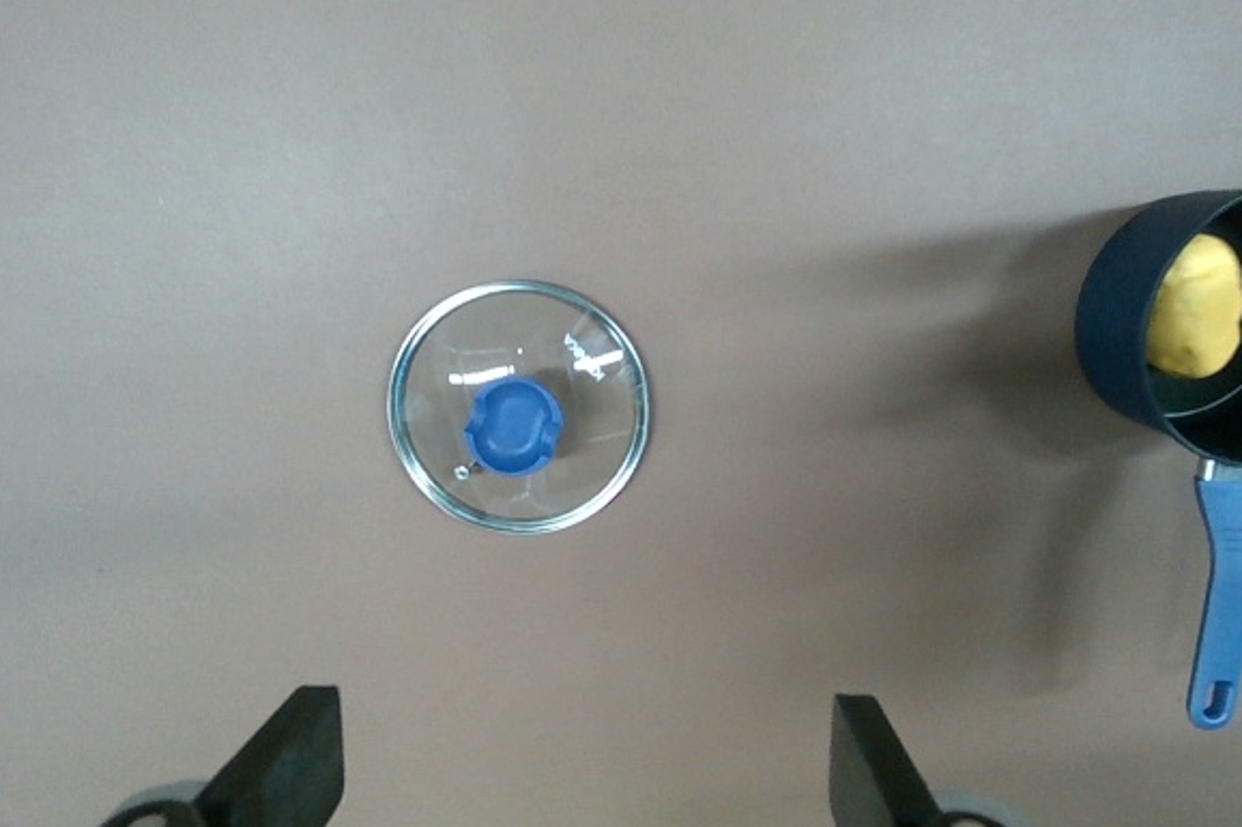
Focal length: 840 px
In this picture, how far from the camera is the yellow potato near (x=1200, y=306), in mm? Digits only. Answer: 489
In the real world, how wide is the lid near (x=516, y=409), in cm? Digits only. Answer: 17.3
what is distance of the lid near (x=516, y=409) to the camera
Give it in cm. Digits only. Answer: 50.7
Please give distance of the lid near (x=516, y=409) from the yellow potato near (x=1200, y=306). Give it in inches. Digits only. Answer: 16.2
